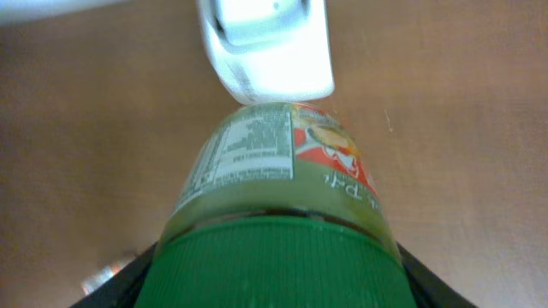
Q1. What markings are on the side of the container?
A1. Printed text and a red graphic

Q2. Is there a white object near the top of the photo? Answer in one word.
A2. Yes

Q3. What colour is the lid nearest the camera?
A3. Green

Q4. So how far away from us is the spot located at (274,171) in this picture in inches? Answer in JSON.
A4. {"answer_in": 3}

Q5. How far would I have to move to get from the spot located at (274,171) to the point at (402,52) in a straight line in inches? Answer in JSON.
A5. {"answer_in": 8}

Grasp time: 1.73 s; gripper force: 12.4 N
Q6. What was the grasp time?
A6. The grasp time was 1.73 s.

